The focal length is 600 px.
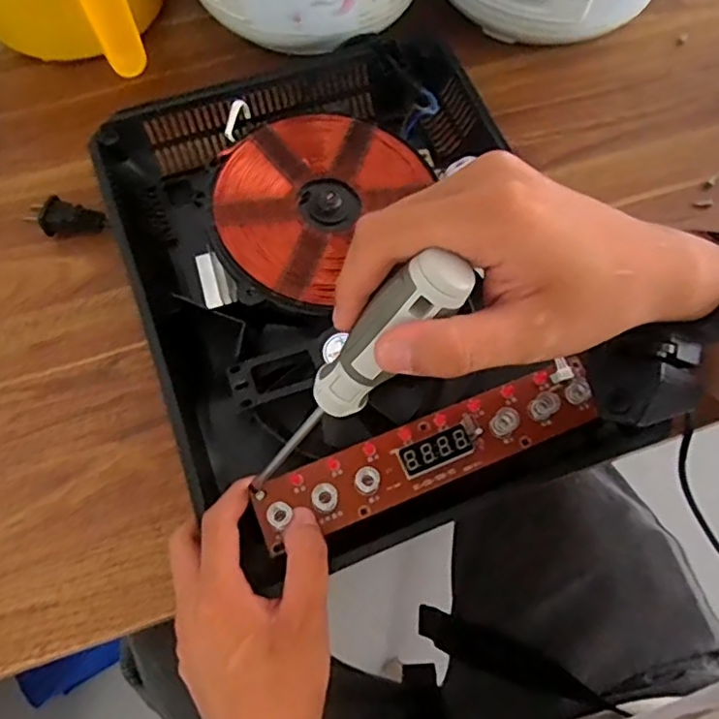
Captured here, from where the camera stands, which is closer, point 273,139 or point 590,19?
point 273,139

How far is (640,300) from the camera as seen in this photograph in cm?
22.3

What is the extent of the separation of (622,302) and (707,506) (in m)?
0.473

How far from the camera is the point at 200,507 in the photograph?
322 mm

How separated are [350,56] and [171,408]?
0.303 m

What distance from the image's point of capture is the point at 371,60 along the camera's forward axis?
45.3 cm

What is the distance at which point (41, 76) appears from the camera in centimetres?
49.4

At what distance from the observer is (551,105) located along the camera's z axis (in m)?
0.497

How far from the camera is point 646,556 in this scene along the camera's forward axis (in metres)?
0.527

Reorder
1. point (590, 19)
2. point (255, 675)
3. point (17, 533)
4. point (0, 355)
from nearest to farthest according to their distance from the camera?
1. point (255, 675)
2. point (17, 533)
3. point (0, 355)
4. point (590, 19)

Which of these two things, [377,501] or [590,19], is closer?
[377,501]

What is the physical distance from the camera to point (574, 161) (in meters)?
0.488

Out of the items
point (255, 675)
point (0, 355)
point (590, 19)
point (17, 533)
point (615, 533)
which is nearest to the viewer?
point (255, 675)

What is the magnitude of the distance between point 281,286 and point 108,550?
0.626ft

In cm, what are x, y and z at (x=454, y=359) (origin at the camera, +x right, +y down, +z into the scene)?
(3.1, 0.0, 19.7)

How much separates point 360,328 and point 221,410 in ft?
0.579

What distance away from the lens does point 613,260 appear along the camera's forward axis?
0.701ft

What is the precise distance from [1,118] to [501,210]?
1.493 feet

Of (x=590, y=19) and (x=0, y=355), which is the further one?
(x=590, y=19)

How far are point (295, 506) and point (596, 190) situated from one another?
34.6cm

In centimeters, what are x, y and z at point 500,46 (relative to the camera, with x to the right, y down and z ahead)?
(12.4, -27.5, 52.6)

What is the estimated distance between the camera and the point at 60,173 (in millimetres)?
457

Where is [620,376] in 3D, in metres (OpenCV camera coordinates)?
(0.116, 0.008, 0.267)
